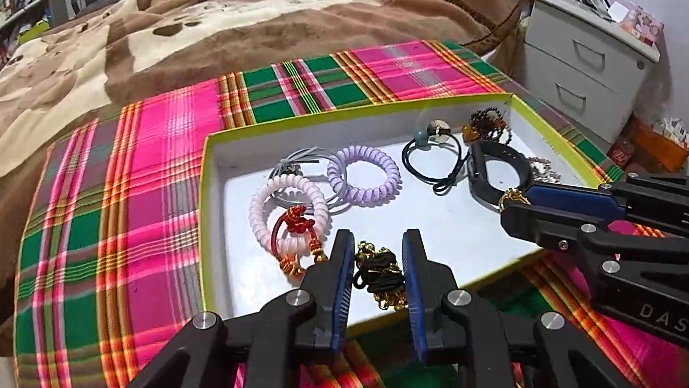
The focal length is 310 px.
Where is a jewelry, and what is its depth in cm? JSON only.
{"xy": [357, 152], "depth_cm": 23.7}
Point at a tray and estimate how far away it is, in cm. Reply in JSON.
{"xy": [463, 234], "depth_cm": 19.8}
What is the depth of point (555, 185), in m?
0.150
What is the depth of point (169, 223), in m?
0.178
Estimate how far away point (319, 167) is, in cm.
23.1
